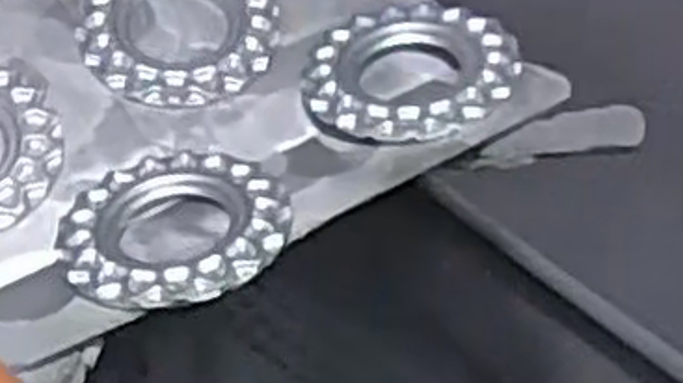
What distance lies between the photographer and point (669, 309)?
1329 millimetres

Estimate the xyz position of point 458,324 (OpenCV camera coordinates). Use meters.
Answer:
(0.143, 0.164, 1.537)

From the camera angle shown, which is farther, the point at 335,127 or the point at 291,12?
the point at 291,12

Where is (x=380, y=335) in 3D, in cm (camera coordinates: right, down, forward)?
(4.9, 18.4, 157.9)

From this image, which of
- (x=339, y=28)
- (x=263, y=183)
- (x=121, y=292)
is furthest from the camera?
(x=339, y=28)

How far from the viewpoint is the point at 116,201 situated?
0.915 meters

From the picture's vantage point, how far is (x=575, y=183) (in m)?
1.358

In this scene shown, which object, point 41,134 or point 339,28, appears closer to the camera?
point 41,134

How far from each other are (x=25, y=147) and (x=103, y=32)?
0.441ft

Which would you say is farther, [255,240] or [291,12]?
[291,12]

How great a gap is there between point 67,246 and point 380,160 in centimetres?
23.5

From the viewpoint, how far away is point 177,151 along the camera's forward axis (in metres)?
0.947

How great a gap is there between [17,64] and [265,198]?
26.2cm

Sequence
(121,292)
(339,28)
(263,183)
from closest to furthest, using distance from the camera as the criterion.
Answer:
1. (121,292)
2. (263,183)
3. (339,28)

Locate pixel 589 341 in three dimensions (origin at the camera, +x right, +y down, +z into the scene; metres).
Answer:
(0.280, 0.171, 1.440)

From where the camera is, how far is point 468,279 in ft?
4.899

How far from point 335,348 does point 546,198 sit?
14.48 inches

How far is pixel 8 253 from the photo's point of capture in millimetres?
875

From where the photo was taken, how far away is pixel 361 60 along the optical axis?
1026 mm

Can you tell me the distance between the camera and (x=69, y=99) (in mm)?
974

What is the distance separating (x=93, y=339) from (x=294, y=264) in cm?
79.0

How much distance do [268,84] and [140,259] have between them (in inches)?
8.56

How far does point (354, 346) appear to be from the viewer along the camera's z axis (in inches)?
62.69
